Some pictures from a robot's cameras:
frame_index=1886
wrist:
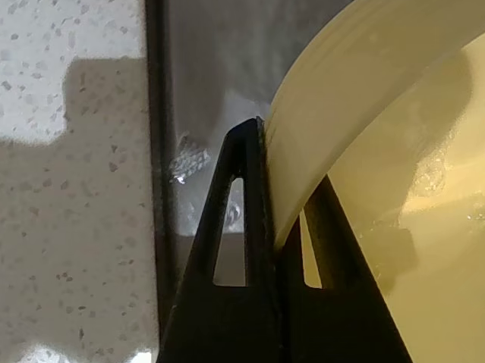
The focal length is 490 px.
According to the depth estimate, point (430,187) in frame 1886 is 16.2 cm from the camera.
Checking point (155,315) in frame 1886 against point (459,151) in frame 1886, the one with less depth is point (459,151) in frame 1886.
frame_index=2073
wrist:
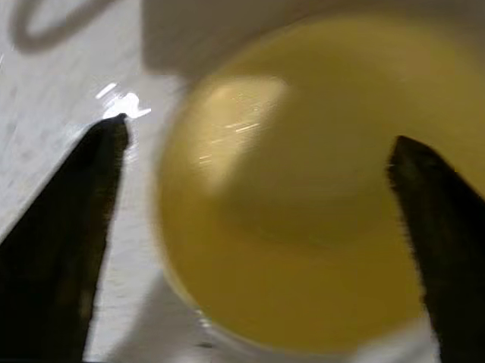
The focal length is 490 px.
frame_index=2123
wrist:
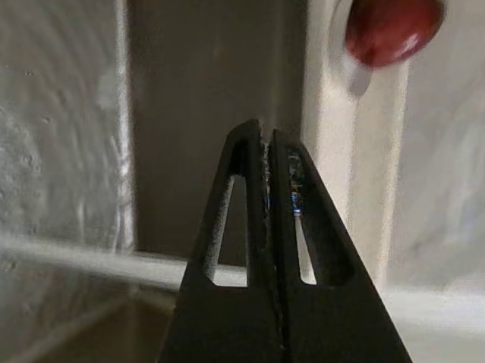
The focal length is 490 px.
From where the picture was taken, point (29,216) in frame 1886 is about 20.7 cm away.
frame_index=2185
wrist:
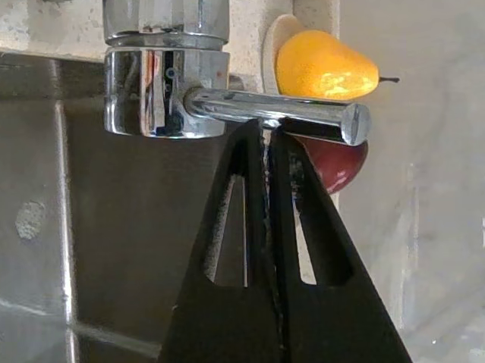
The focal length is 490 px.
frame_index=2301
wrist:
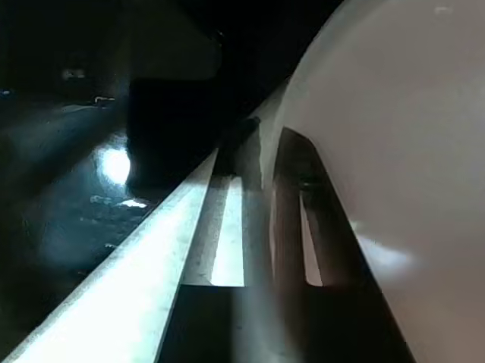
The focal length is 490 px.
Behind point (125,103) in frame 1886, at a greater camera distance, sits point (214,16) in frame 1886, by 21.1 cm.
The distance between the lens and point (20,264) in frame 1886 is 20.7 cm.
